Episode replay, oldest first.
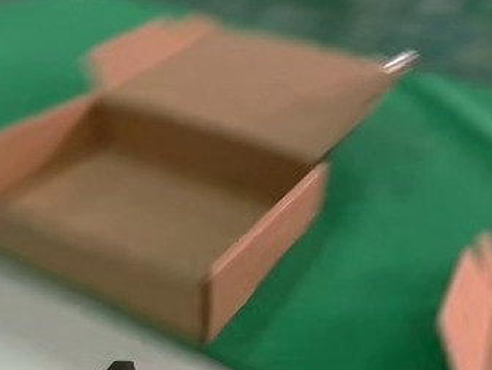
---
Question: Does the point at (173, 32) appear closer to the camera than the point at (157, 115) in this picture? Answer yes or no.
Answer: No.

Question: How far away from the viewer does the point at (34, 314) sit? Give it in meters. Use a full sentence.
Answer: The camera is separated from the point at (34, 314) by 0.412 meters.

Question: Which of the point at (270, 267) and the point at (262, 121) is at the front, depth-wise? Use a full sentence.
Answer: Out of the point at (270, 267) and the point at (262, 121), closest to the camera is the point at (270, 267).

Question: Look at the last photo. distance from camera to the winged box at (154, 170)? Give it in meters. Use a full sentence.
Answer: The image puts the winged box at (154, 170) at a depth of 0.563 meters.

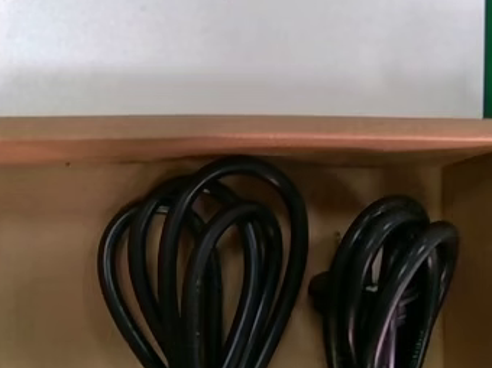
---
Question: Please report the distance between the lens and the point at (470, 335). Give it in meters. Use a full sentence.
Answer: From the lens, the point at (470, 335) is about 0.203 meters away.

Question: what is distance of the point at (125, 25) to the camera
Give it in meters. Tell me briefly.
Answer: The point at (125, 25) is at a depth of 0.205 meters.

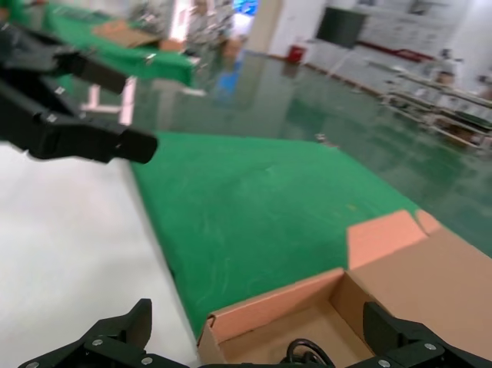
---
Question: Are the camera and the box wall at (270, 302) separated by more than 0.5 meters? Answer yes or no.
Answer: No.

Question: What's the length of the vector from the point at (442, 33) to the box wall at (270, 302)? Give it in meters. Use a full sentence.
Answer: Going straight from the point at (442, 33) to the box wall at (270, 302) covers 6.566 meters.

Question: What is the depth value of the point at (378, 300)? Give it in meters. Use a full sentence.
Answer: Along the camera's viewing axis, the point at (378, 300) is 0.321 meters out.

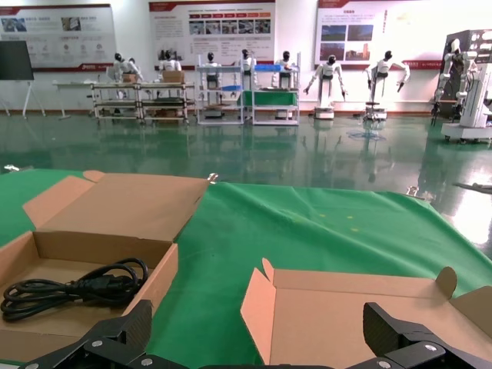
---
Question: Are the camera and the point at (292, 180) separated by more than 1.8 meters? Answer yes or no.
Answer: Yes.

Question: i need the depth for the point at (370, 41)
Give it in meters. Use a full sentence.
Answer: The z-distance from the camera to the point at (370, 41) is 5.273 meters.

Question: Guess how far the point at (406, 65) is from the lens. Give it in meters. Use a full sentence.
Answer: The camera sees the point at (406, 65) at a depth of 5.162 meters.

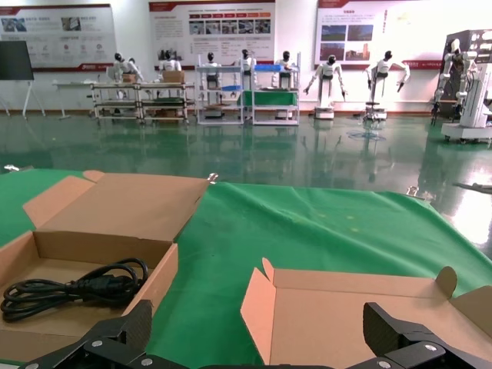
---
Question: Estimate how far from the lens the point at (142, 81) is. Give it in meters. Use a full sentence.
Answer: From the lens, the point at (142, 81) is about 5.582 meters away.

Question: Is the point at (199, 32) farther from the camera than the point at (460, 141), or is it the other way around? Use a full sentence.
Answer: Between the point at (199, 32) and the point at (460, 141), the one lying at greater depth is the point at (199, 32).

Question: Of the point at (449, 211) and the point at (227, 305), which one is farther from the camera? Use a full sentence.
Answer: Looking at the point at (227, 305) and the point at (449, 211), the one further back is the point at (449, 211).

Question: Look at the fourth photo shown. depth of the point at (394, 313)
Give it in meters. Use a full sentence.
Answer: Judging by eye, the point at (394, 313) is 0.395 meters from the camera.

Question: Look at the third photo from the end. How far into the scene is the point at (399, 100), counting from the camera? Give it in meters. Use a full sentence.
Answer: Judging by eye, the point at (399, 100) is 5.581 meters from the camera.

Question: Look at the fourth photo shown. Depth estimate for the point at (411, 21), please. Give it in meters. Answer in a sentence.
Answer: The distance from the camera to the point at (411, 21) comes out to 5.095 meters.

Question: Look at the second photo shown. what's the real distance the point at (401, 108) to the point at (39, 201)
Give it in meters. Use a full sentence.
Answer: The distance separating the point at (401, 108) and the point at (39, 201) is roughly 0.140 meters.

